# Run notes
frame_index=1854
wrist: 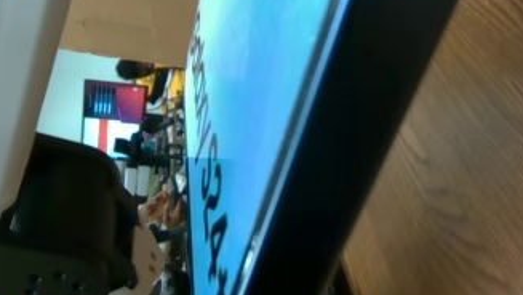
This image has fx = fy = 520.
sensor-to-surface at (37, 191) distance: 36cm
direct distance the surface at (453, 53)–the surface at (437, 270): 18cm
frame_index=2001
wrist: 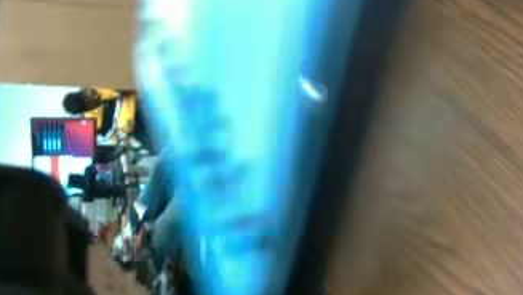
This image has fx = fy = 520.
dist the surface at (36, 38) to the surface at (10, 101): 284cm
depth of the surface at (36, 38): 81cm
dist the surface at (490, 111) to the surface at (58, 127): 329cm
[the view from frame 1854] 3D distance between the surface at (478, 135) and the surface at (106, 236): 29cm
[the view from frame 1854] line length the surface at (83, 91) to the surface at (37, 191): 330cm
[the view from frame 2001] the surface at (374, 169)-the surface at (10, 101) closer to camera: the surface at (374, 169)
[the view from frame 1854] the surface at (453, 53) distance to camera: 45cm
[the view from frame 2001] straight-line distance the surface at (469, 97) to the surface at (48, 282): 31cm
